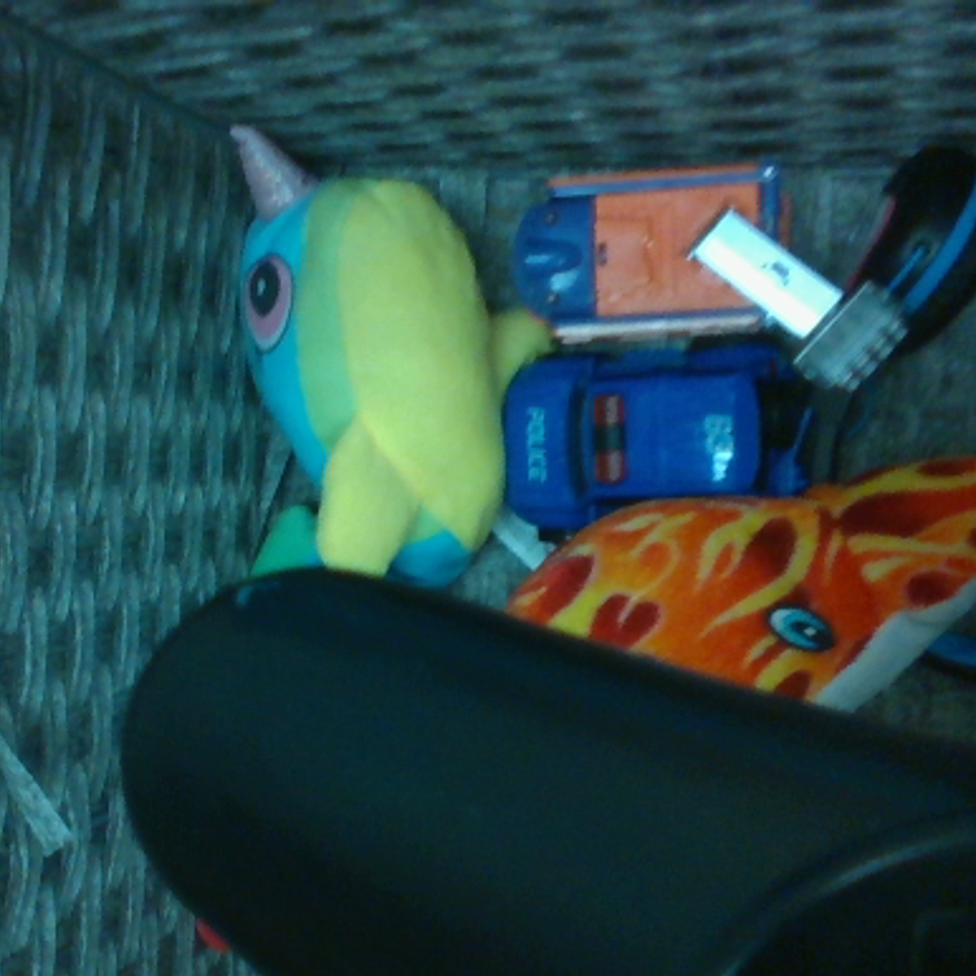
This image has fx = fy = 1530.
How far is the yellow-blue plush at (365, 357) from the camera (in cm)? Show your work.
Actual span ≈ 10.8 cm
Endpoints: (248, 362), (548, 350)
Span in the image = √((548 - 248)² + (362 - 350)²) = 300 px
Depth = focal length × actual span / span in the image = 1530 × 10.8 / 300 = 55.1 cm
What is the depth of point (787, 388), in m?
0.501
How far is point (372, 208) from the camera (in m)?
0.522
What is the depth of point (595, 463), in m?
0.521
